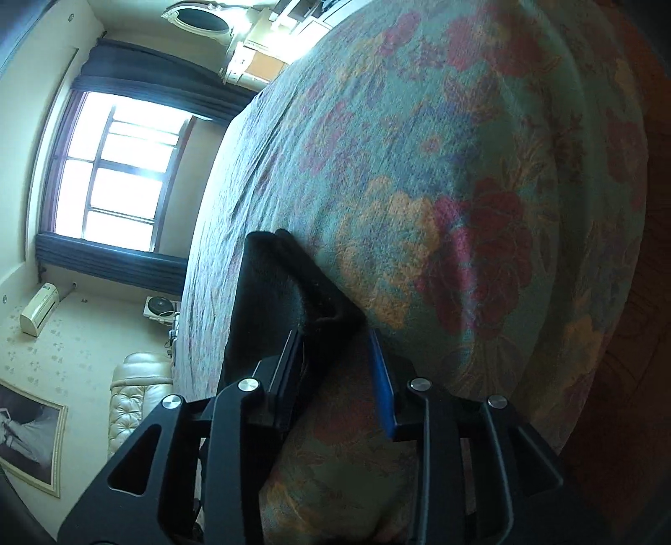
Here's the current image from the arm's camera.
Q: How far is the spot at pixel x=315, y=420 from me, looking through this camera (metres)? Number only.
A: 0.148
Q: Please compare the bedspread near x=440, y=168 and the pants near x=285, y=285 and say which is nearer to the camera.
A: bedspread
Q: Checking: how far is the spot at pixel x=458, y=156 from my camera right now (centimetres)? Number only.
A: 10.2
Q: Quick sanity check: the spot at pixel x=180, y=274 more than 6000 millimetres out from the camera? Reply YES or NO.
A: NO
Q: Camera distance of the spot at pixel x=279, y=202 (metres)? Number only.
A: 0.264
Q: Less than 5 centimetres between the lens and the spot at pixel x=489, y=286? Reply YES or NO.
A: NO
